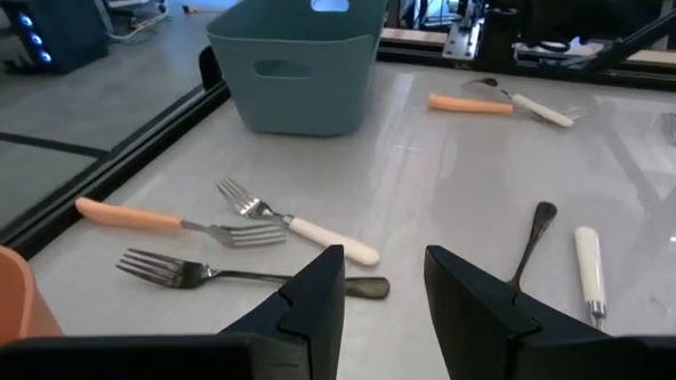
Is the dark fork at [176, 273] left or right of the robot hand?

left

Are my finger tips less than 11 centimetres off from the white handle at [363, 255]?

no

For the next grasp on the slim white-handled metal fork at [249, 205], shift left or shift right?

left

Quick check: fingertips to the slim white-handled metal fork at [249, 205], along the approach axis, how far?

23.2 centimetres

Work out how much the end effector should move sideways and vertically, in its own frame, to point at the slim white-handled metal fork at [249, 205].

left 10.7 centimetres; down 7.3 centimetres

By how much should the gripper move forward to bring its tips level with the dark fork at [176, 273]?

15.8 centimetres

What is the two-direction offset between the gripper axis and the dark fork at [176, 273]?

left 14.9 centimetres; down 10.2 centimetres

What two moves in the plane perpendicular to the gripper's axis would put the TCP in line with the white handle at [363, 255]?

right 0.1 centimetres; down 9.7 centimetres

